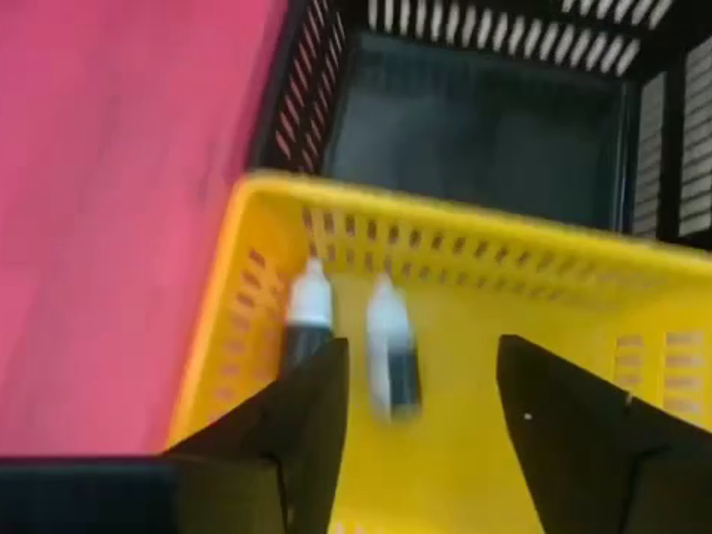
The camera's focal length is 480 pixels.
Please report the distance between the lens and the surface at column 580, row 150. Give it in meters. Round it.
0.20 m
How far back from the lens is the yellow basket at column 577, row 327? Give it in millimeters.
180 mm
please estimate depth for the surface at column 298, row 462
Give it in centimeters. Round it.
6 cm
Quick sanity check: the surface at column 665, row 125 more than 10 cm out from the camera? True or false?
True
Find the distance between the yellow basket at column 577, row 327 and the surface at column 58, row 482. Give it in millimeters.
180 mm
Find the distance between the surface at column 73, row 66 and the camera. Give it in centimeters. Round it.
22 cm
